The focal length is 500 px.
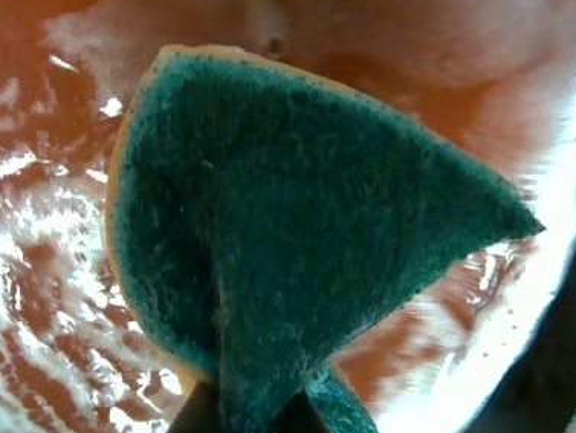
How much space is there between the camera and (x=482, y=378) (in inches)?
6.21

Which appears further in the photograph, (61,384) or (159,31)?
(61,384)

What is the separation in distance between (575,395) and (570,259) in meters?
0.037

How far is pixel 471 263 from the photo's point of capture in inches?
5.74

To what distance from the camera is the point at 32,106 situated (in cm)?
11.3

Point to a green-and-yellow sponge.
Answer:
(307,216)

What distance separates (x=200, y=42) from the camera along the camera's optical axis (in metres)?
0.116

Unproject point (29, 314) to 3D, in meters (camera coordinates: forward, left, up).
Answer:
(0.129, 0.070, -0.027)

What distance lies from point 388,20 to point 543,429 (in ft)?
0.386

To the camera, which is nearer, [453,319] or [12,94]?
[12,94]

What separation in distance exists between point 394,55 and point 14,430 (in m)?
0.149

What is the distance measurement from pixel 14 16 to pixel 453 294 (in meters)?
0.134

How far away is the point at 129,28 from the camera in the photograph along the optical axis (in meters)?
0.112

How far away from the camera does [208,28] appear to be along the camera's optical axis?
0.378ft

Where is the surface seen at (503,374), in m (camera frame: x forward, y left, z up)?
(0.157, -0.066, -0.049)

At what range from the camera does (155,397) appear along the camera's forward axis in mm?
143

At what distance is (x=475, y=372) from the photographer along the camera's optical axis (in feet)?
0.515
